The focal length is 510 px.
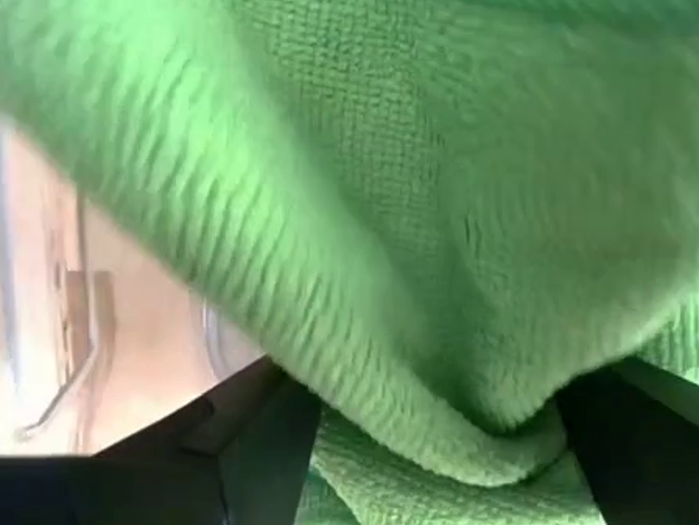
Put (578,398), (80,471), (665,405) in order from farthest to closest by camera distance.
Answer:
(578,398), (665,405), (80,471)

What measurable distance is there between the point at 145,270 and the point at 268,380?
0.15 m

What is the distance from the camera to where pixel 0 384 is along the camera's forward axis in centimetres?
22.3

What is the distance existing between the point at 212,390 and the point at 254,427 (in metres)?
0.01

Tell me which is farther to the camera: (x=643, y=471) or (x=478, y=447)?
(x=478, y=447)

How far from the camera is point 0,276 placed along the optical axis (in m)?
0.22

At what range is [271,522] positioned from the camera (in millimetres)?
77

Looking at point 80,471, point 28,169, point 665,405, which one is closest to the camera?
point 80,471

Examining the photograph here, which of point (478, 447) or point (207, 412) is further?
point (478, 447)

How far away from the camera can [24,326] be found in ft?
0.72

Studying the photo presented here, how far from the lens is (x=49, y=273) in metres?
0.21

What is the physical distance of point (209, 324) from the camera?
215 mm

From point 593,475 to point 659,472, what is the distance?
0.02 m

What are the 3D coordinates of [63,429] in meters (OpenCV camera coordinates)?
(-0.121, 0.071, 0.225)

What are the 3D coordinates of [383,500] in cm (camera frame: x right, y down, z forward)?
(0.7, 4.9, 10.2)

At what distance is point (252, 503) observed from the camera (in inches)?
2.76

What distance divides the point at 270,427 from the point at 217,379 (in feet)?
0.50

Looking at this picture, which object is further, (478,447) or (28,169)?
(28,169)

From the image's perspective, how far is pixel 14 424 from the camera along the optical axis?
0.23 m

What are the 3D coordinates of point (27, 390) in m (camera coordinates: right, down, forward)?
(-0.134, 0.053, 0.223)

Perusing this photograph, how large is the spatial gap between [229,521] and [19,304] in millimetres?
196

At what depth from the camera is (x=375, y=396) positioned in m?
0.09
